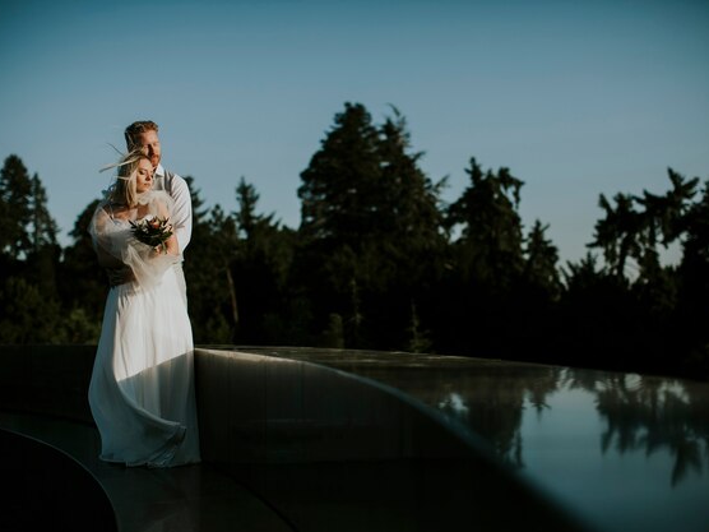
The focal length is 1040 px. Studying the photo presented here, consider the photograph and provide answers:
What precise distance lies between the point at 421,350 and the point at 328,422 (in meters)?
54.1

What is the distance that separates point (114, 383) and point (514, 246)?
63234 mm

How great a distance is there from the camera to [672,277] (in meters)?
49.9

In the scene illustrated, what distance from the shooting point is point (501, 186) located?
74852mm

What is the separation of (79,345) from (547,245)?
5915cm

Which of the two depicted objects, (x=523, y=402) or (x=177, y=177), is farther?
(x=177, y=177)

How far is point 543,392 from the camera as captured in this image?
3121 millimetres

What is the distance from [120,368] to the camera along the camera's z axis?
7.12m

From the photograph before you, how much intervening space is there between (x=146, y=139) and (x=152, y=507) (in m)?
2.88

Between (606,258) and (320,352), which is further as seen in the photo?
(606,258)

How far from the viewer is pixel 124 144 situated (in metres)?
7.49

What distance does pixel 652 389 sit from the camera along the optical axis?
2.94 meters

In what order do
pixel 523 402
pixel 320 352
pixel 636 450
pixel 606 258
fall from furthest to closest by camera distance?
1. pixel 606 258
2. pixel 320 352
3. pixel 523 402
4. pixel 636 450

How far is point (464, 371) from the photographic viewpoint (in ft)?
13.5

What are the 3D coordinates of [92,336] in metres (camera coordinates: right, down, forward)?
(-15.99, 4.28, 63.87)

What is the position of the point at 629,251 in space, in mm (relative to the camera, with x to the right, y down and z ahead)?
(15526, -793, 58684)

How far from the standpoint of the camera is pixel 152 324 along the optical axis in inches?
281

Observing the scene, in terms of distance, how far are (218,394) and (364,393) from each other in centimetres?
315

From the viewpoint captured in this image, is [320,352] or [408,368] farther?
[320,352]

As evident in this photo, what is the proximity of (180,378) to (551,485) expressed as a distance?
555 centimetres

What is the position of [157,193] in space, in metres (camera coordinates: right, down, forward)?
(-1.39, -0.51, 7.36)

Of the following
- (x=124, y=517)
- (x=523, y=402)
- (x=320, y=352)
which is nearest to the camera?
(x=523, y=402)

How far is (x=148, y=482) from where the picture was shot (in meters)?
6.33
